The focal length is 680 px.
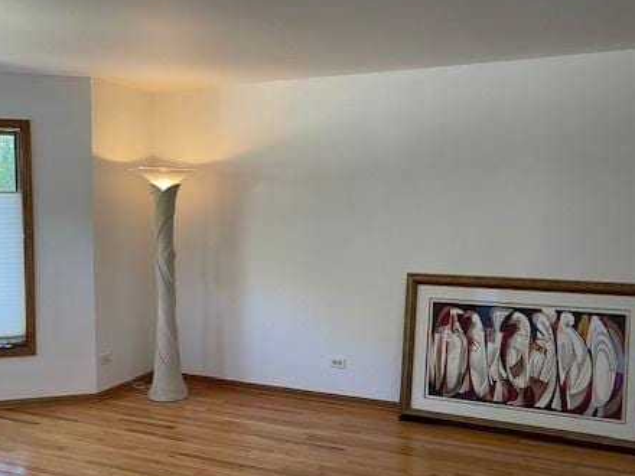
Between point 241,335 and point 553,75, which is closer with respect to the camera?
point 553,75

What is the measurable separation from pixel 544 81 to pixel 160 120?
9.77 feet

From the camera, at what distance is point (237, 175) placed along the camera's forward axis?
5.38 m

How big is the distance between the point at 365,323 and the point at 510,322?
1026 mm

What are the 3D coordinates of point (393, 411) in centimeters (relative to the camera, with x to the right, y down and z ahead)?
(55, 127, 495)

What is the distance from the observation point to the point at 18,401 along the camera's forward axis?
4832 mm

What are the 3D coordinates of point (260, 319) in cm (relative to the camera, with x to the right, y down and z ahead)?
(-46, 65, 539)

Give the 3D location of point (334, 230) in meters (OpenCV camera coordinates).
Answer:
(0.12, -0.06, 5.11)

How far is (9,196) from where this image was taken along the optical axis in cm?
472

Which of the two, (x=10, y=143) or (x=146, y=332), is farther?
(x=146, y=332)

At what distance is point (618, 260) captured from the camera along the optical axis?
174 inches

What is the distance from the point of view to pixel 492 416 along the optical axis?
4579 millimetres

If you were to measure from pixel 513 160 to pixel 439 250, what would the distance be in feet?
2.53

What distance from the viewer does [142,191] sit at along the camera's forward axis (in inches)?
218

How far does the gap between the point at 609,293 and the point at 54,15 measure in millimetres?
3613

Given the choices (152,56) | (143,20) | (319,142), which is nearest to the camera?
(143,20)

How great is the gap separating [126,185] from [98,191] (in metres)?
0.34

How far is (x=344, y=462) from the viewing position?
3960 mm

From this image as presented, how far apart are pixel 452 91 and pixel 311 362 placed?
7.37 ft

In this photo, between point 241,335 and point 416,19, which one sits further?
point 241,335

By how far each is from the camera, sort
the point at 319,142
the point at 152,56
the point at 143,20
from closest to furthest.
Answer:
the point at 143,20 → the point at 152,56 → the point at 319,142

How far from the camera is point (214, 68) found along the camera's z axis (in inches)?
181

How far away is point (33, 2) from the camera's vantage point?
3022 mm
